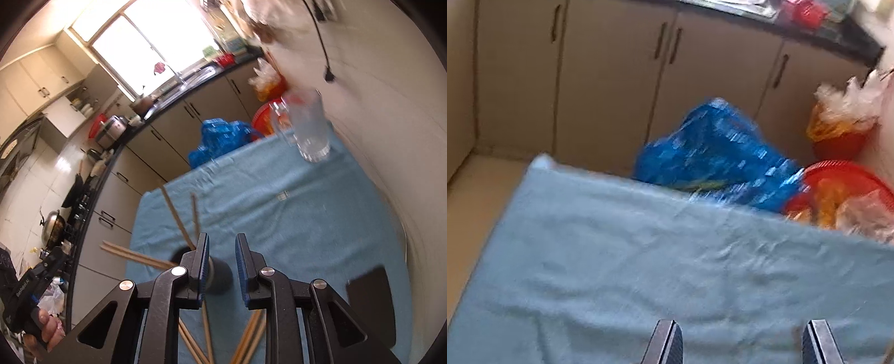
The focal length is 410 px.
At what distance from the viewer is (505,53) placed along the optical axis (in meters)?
1.39

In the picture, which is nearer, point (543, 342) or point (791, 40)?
point (543, 342)

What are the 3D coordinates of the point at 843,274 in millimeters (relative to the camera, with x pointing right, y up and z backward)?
(236, -125, -515)

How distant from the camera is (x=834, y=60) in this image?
1.31 meters

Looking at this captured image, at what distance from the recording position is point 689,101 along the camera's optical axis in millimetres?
1463

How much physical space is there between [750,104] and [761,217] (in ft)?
3.11

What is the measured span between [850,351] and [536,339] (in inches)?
13.72

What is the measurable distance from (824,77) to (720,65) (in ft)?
1.22

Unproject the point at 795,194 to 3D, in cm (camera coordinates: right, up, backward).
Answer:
(24.9, -2.3, -79.5)

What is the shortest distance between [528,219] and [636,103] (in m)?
1.05

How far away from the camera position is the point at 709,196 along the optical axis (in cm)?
77.9

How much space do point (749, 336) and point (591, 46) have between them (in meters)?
1.20

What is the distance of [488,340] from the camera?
0.35m

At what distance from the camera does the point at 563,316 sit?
39.0 cm

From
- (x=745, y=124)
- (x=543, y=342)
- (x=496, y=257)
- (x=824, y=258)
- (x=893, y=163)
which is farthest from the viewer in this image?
(x=893, y=163)

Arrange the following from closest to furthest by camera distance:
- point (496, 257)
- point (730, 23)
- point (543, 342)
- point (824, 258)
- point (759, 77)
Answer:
point (543, 342) → point (496, 257) → point (824, 258) → point (730, 23) → point (759, 77)

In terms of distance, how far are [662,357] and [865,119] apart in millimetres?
1235

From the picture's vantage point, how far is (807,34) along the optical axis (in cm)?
127.0

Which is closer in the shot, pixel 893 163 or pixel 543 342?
pixel 543 342

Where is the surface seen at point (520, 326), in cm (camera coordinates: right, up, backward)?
(-15.3, -13.6, -37.0)

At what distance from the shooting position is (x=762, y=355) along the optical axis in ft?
1.30

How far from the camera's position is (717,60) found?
135.7 cm

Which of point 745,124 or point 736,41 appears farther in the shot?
point 736,41
